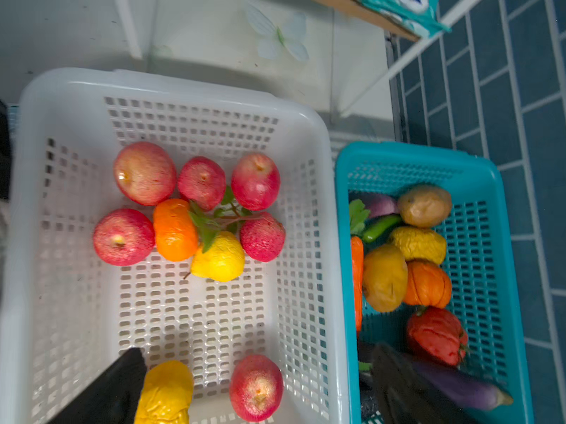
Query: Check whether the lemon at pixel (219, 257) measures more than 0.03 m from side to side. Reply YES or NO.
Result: YES.
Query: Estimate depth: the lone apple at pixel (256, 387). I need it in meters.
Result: 0.246 m.
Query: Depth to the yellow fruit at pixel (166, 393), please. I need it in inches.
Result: 8.6 in.
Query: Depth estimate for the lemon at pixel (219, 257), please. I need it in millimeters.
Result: 253 mm.
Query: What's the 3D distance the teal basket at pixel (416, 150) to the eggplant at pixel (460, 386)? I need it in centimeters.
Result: 26.9 cm.
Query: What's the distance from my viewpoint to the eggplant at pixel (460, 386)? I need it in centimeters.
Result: 28.5 cm.
